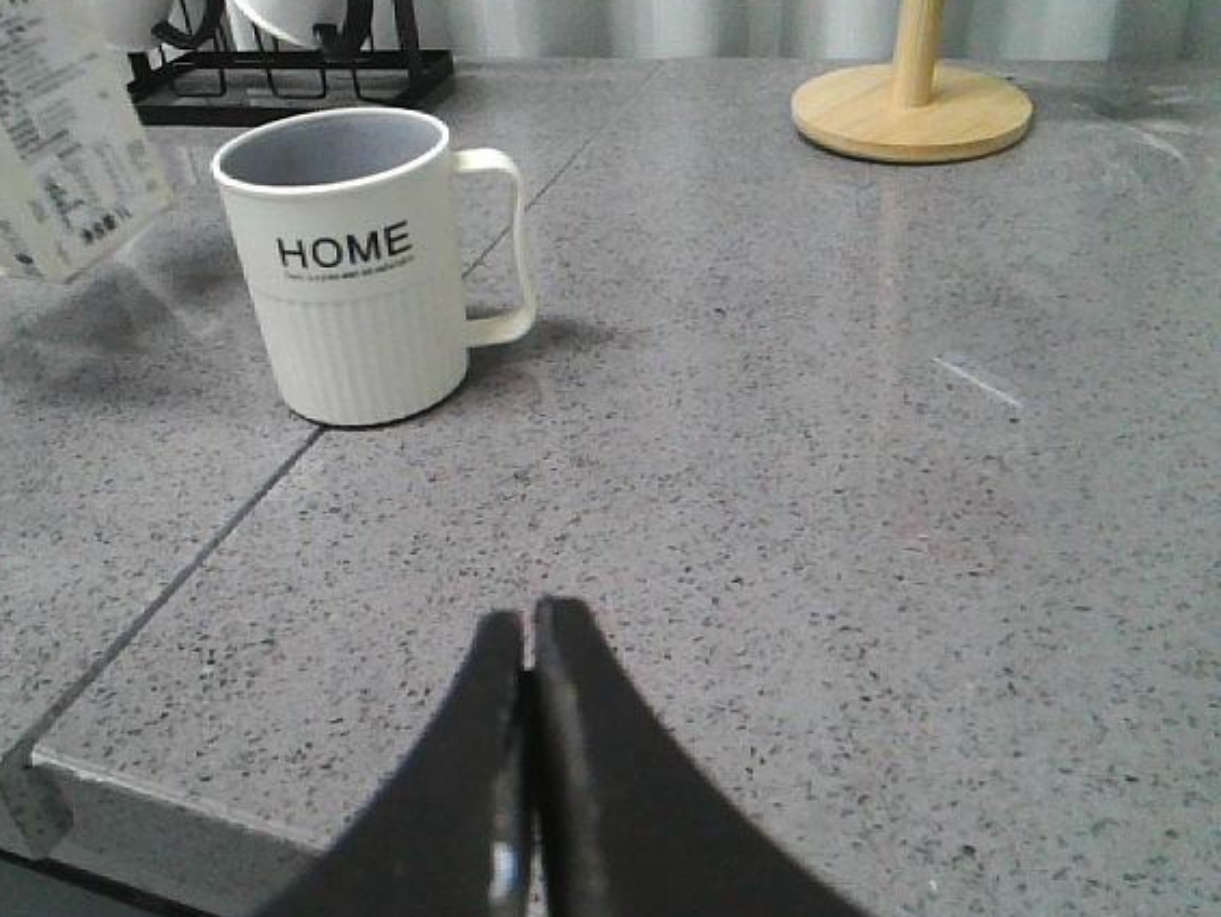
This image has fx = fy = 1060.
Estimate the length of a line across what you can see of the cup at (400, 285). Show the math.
Actual size ≈ 11.5 cm
Endpoints: (347, 109), (436, 402)
Apparent size = √((436 - 347)² + (402 - 109)²) = 306 px
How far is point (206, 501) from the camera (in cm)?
36.4
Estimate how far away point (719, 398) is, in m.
0.389
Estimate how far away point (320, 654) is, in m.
0.299
